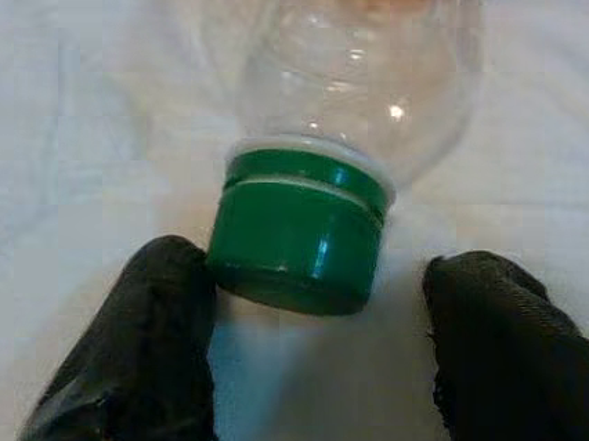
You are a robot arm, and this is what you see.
(1) How wide is the green cap from the gripper's point of view? (Unit: m)
Solution: 0.030
(2) What's the depth of the green cap in this frame? (Unit: m)
Solution: 0.092
